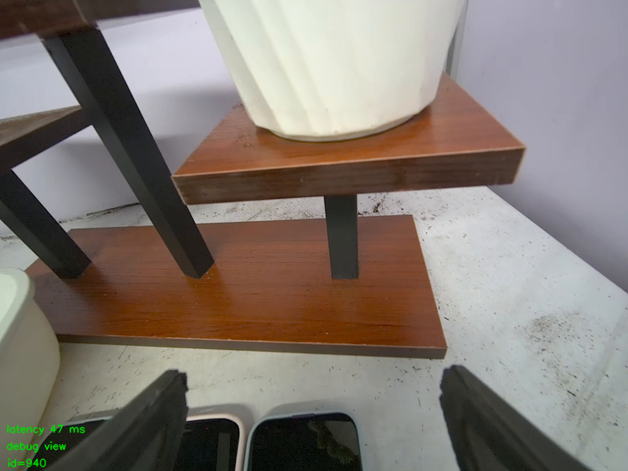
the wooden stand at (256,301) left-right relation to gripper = left
